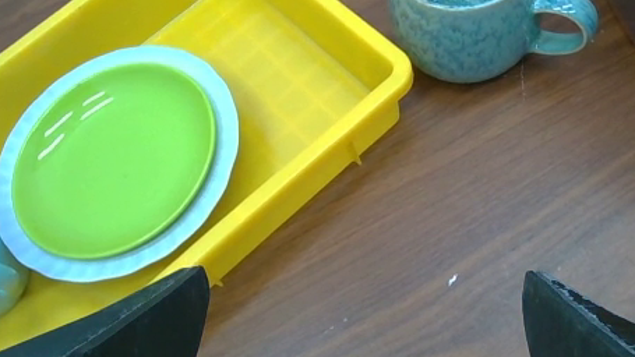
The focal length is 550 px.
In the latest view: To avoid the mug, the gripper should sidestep left.
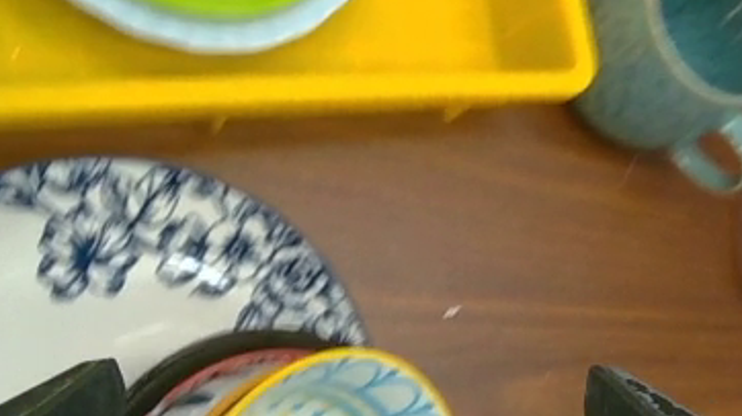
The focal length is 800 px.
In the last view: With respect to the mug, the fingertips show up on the left side of the frame.
